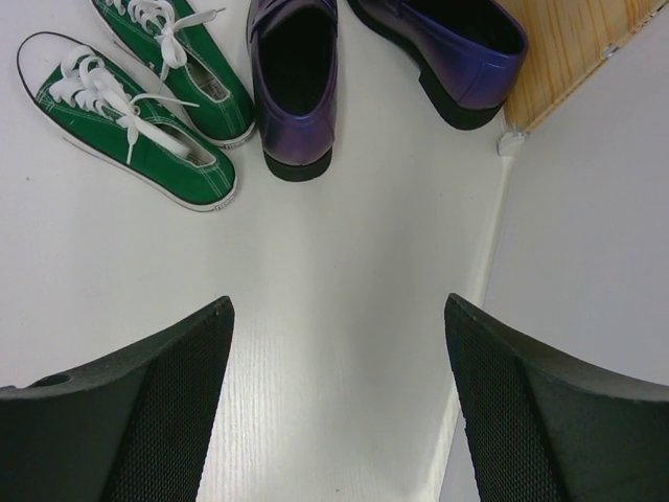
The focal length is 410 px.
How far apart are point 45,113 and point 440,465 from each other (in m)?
0.52

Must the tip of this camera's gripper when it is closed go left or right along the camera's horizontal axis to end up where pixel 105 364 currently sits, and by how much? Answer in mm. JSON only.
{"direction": "left", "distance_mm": 49}

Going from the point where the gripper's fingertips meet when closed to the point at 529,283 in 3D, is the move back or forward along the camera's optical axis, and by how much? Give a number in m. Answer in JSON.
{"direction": "forward", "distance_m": 0.203}

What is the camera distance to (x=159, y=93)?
1.296ft

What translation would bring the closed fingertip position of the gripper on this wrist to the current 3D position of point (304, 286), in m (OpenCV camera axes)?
(-0.035, 0.015, 0.266)

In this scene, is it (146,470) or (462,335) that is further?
(462,335)

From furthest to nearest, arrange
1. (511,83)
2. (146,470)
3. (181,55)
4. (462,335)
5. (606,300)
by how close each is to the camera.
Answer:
1. (511,83)
2. (181,55)
3. (606,300)
4. (462,335)
5. (146,470)

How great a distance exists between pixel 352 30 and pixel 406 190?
204mm

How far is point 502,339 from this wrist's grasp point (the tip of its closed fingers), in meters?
0.07

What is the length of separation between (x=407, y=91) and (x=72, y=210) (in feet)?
1.24

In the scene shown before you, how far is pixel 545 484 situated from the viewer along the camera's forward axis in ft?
0.25

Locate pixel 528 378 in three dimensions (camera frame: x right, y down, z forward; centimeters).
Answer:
(3.7, 2.5, 8.0)

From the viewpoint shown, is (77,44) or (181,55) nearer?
(181,55)

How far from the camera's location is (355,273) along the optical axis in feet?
1.39

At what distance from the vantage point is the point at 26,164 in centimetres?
41.3

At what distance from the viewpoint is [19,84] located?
0.43 m

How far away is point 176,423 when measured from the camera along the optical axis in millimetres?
98

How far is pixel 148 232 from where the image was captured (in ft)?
1.35

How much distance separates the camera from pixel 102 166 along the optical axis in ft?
1.38

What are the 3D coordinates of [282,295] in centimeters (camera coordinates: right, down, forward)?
(-5.8, 4.3, 41.1)

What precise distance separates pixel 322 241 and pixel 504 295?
187 millimetres

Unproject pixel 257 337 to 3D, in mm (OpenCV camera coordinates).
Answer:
(-81, 83, 401)

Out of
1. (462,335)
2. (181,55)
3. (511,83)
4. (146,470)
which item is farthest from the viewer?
(511,83)

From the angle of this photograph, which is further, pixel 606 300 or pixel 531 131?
pixel 531 131

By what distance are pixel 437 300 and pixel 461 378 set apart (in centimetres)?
30.5

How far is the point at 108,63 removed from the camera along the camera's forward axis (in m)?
0.40

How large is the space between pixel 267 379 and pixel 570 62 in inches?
15.62
